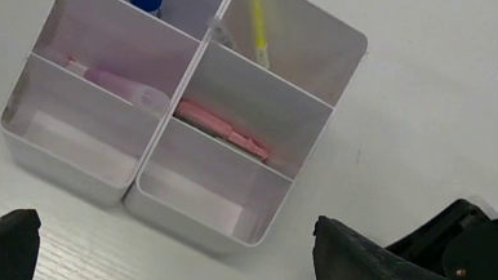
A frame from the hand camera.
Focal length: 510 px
What advance is still needed to bring the fingertips level with the yellow pen? Answer in inches. Reply in plain English.
Ignoring sideways offset, the yellow pen is ahead of the fingertips along the tool axis by 8.3 inches.
Compute the distance along the gripper's forward axis from the finger tips to the organizer at (74, 132). Answer in inches. Reply in plain English.
Counting only the direction the gripper points, the organizer at (74, 132) is ahead of the jaw tips by 7.6 inches.
State whether the organizer at (74, 132) appears left or right of the gripper. Reply in plain English.
The organizer at (74, 132) is positioned to the gripper's left.
